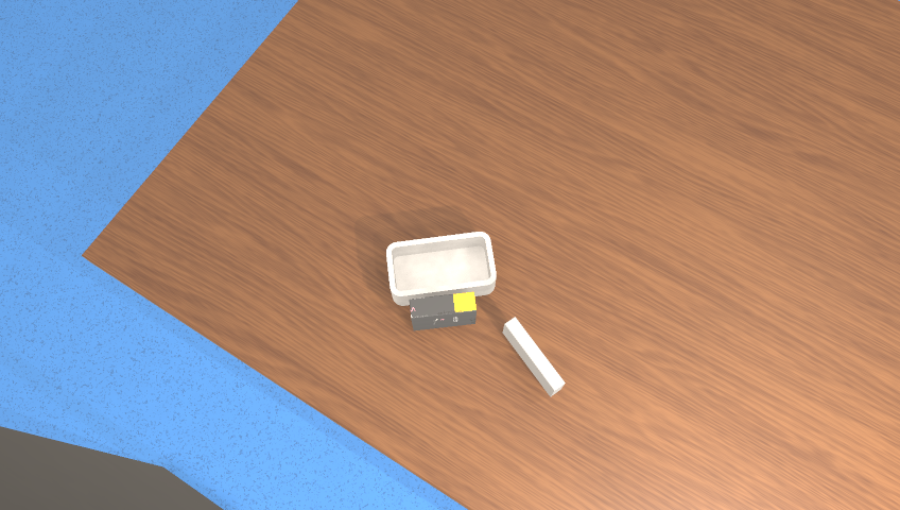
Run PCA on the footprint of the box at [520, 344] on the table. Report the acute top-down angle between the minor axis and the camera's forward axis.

Around 55°

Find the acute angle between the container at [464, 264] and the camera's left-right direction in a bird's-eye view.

Around 8°

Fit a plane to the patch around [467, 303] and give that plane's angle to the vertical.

Around 90°

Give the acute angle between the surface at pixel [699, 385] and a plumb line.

Around 90°

